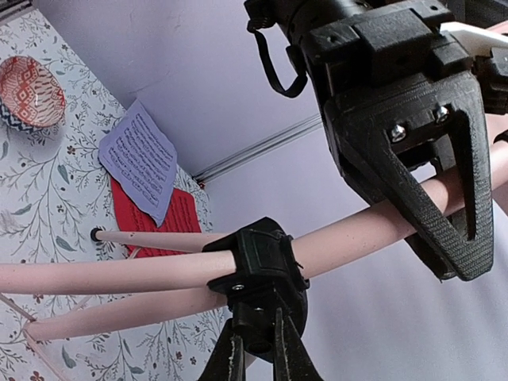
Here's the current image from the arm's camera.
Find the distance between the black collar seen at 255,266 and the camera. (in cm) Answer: 8.9 centimeters
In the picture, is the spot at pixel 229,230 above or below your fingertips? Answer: above
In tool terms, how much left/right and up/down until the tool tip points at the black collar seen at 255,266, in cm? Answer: left by 0.1 centimeters and up by 2.5 centimeters
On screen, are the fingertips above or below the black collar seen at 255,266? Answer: below
